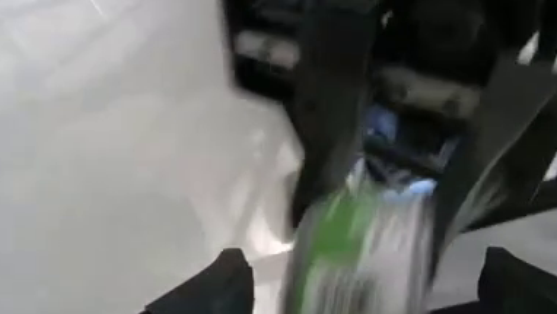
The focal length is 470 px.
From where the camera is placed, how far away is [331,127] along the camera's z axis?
0.516 ft

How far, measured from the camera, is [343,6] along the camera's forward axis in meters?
0.169

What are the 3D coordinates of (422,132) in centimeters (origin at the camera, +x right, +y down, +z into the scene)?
(5.9, -1.0, 19.1)

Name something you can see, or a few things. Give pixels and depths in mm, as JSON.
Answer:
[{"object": "tin", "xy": [352, 311], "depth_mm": 106}]

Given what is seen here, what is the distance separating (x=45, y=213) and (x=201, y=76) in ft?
0.778

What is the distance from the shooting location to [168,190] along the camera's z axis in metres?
0.363

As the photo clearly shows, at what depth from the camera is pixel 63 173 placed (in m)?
0.281

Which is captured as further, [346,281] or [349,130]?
[349,130]

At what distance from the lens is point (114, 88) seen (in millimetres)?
345

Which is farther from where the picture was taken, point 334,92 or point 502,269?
point 334,92

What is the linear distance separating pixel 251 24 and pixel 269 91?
3.1cm

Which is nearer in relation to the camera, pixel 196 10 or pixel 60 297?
pixel 60 297

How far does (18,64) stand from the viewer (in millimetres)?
278

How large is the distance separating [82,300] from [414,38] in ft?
0.713

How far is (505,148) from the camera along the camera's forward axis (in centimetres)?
13.4

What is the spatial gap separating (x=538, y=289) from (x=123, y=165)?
29.2 cm

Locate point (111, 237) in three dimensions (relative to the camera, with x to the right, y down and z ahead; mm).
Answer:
(-102, 50, 297)

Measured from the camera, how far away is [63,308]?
25.1cm
